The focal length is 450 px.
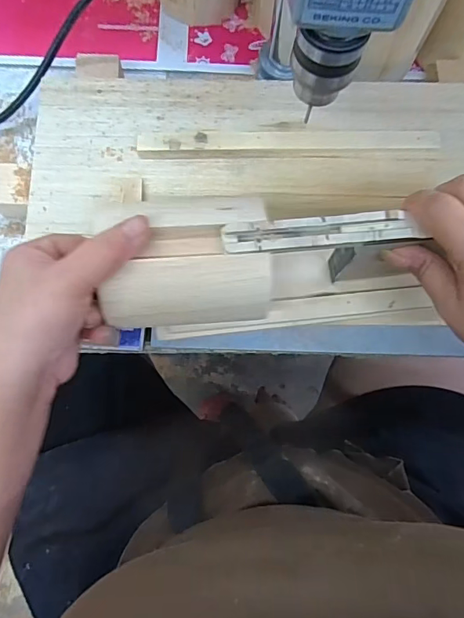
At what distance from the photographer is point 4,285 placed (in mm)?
242

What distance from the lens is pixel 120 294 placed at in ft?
0.851

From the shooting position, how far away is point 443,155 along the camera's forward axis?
1.200ft

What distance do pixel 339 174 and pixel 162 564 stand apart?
0.298 metres

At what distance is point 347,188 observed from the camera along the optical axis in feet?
1.179

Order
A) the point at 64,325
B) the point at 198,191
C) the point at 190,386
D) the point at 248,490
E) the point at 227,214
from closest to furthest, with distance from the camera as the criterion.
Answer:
1. the point at 64,325
2. the point at 227,214
3. the point at 248,490
4. the point at 198,191
5. the point at 190,386

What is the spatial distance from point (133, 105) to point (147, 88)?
20 millimetres

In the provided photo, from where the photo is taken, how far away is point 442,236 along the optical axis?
249 millimetres

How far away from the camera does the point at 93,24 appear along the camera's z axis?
430 millimetres

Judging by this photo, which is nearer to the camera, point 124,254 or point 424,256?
point 124,254

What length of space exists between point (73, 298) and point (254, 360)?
814 mm

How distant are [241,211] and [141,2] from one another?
309mm

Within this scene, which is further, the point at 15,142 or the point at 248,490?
the point at 15,142

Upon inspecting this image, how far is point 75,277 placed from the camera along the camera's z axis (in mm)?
232

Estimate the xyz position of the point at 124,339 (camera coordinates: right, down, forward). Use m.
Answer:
(-0.086, 0.024, 0.362)

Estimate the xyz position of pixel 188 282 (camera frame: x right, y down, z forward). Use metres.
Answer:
(-0.026, -0.016, 0.264)

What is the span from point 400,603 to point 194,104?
0.363m

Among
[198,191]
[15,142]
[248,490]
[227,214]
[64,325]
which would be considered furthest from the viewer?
[15,142]

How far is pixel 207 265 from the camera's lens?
0.259 metres

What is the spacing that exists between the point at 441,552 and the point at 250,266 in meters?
0.166

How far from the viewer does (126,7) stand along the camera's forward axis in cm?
43.6

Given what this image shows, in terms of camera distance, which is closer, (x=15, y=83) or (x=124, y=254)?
(x=124, y=254)

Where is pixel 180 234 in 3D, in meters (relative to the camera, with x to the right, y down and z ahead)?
(-0.029, -0.043, 0.259)
